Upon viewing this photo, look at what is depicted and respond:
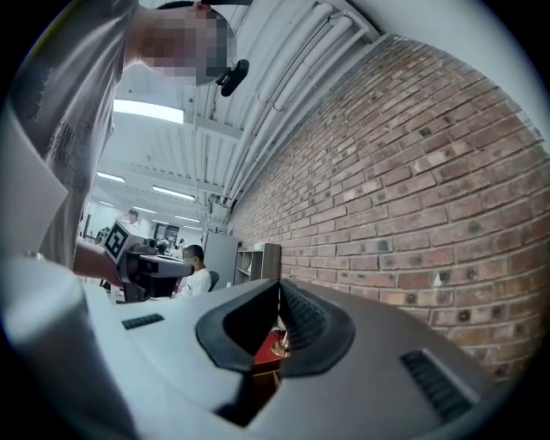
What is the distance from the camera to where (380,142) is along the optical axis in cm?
43.7

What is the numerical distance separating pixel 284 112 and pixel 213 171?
7.475 ft

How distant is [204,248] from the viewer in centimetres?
175.9

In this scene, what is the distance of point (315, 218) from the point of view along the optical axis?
2.374 feet

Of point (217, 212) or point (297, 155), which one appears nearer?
point (297, 155)

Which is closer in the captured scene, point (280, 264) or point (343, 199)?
point (343, 199)

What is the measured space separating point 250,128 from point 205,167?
1.891m

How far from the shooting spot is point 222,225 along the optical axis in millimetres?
3754

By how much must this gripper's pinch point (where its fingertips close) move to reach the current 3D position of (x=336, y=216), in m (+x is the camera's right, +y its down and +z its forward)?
(0.291, -0.049, 0.492)

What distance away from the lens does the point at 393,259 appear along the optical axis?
337 mm

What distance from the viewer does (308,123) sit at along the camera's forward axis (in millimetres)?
1022

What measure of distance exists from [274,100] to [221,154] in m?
1.627

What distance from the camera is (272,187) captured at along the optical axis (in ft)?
4.671

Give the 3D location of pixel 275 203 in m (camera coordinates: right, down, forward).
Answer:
(-0.026, -0.119, 1.269)

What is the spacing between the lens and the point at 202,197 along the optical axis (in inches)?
145.14

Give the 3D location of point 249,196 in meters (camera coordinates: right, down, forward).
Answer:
(-0.532, -0.355, 2.380)

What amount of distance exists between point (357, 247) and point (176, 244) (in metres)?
5.748

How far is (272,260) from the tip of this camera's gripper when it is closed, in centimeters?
86.9

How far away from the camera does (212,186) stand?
3.330 m

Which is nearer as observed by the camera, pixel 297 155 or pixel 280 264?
pixel 280 264

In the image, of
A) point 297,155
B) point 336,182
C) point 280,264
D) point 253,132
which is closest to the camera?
point 336,182

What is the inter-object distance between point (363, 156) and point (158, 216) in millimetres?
5682

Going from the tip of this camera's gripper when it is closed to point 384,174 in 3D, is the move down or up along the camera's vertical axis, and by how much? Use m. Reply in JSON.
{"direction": "up", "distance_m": 0.216}

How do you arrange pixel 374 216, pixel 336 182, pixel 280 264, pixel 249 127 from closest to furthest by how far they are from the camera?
pixel 374 216 → pixel 336 182 → pixel 280 264 → pixel 249 127

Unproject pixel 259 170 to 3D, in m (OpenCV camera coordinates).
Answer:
(-0.304, -0.752, 2.101)

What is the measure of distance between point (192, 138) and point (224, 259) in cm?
213.8

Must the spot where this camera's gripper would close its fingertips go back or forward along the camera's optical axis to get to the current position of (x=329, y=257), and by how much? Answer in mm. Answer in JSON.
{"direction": "forward", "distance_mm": 473}
